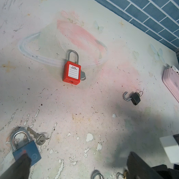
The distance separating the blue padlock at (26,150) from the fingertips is 5.7 inches.
